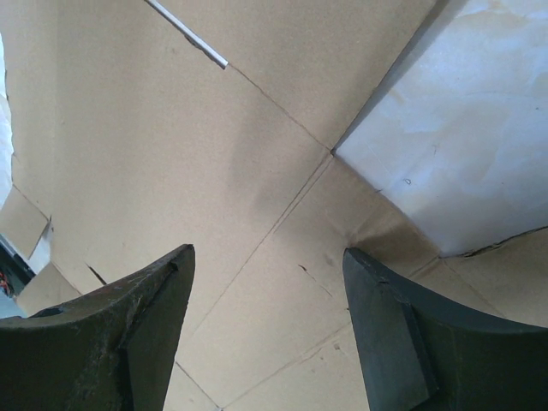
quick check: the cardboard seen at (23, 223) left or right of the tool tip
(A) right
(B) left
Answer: (B)
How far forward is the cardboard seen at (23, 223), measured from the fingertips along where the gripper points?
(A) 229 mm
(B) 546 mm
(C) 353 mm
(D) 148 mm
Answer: (D)
